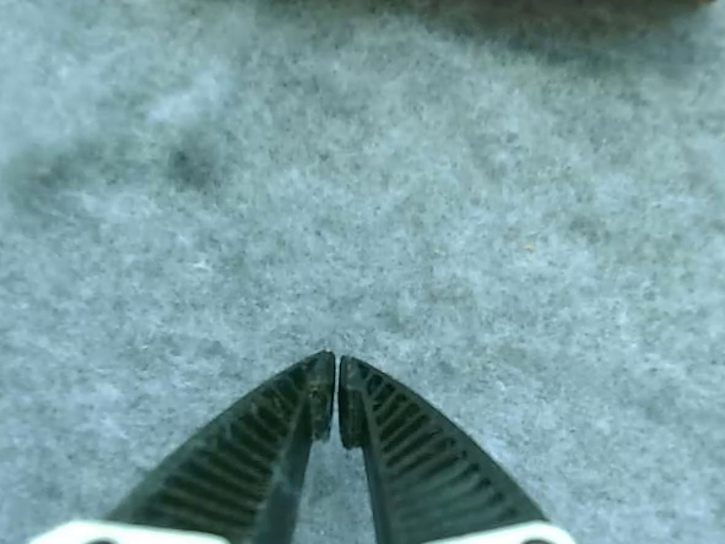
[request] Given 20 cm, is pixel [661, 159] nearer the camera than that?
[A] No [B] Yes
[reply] [B] Yes
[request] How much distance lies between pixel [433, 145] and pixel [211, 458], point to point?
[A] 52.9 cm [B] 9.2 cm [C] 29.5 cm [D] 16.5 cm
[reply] [B] 9.2 cm
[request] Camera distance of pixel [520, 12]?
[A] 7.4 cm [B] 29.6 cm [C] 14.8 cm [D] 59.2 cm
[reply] [C] 14.8 cm
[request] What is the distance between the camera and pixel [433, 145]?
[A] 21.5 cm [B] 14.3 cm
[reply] [B] 14.3 cm
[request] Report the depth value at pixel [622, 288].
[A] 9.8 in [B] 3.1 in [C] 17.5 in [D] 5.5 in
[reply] [D] 5.5 in
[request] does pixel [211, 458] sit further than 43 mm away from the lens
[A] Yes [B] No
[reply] [A] Yes
